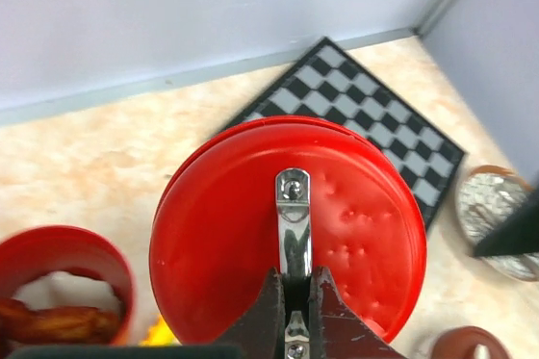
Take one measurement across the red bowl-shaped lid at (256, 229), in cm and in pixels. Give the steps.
Real size: about 9.8 cm
Edge pixels: (153, 230), (423, 228)
Apparent size = sqrt((423 - 153)^2 + (230 - 228)^2) = 270 px
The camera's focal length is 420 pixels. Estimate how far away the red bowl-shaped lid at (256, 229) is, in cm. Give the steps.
Distance from the camera = focal length * real size / apparent size = 420 * 9.8 / 270 = 15.2 cm
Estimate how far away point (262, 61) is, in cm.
64.6
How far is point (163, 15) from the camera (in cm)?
47.9
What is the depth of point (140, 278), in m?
0.446
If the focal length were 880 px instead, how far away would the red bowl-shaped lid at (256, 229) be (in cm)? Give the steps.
Distance from the camera = focal length * real size / apparent size = 880 * 9.8 / 270 = 31.9 cm
